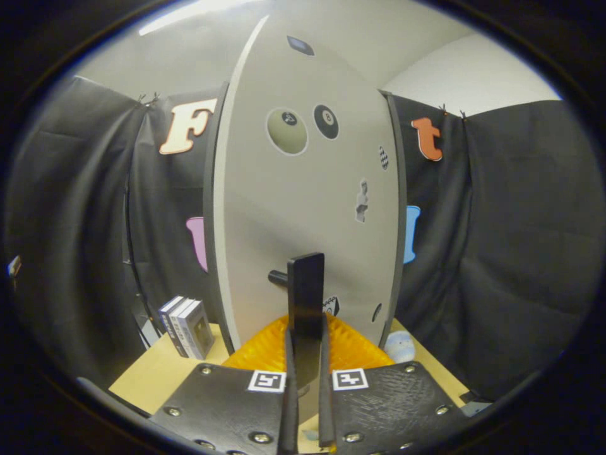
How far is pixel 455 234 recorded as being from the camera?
3.049 ft

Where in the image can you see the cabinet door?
(307,208)

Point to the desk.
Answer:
(156, 373)

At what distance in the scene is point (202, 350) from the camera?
0.571 metres

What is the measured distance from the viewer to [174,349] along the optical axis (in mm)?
576

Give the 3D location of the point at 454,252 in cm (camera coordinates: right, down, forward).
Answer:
(85.9, 15.3, 93.9)

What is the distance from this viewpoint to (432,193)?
90.1 centimetres

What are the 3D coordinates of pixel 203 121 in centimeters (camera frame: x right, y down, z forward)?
(-43.1, -52.5, 70.7)

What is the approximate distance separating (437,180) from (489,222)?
0.394 m

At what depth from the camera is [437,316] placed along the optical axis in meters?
1.011

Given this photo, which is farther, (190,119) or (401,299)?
(401,299)

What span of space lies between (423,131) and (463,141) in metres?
0.313

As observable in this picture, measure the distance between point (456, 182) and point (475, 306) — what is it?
814mm

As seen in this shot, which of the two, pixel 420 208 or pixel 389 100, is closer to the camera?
pixel 389 100

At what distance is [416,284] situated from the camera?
3.129ft

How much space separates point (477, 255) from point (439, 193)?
456mm

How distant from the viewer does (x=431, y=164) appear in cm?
88.0

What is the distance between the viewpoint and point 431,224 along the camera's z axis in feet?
3.032

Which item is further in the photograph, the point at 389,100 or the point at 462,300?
the point at 462,300
